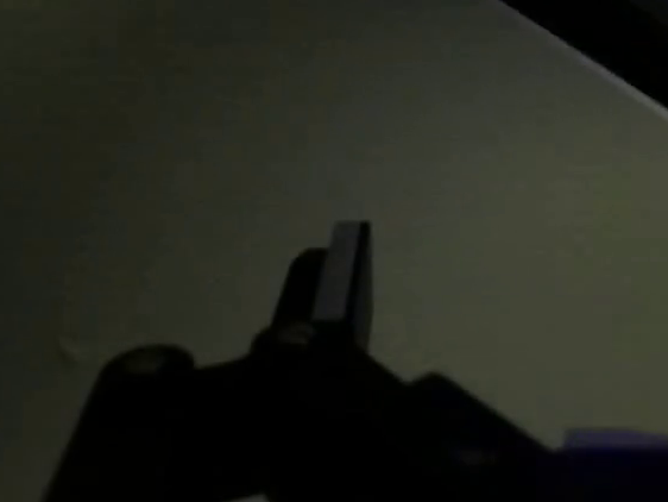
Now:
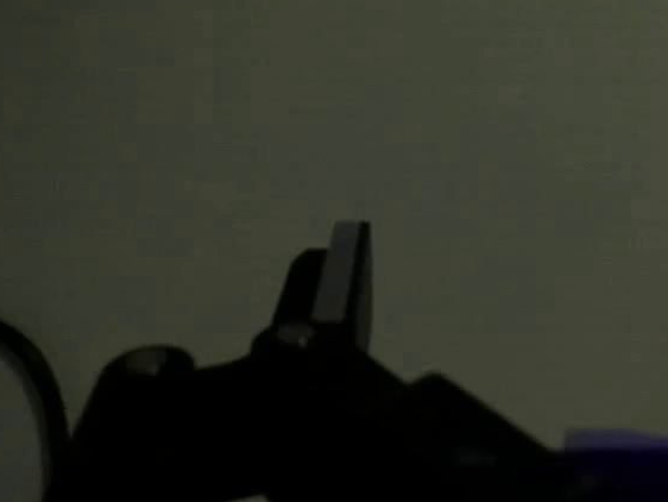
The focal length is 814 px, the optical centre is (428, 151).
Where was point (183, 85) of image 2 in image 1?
hidden
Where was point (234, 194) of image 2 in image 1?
hidden
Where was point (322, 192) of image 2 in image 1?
hidden
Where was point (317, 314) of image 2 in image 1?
on the gripper
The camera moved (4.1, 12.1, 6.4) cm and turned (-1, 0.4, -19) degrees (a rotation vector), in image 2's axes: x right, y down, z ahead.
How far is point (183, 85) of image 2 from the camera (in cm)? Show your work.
Same point in image 1: hidden, so can't triangulate
Depth by eye ≈ 30.2 cm
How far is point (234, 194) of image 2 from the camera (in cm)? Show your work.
Same point in image 1: hidden, so can't triangulate
Depth by eye ≈ 30.4 cm
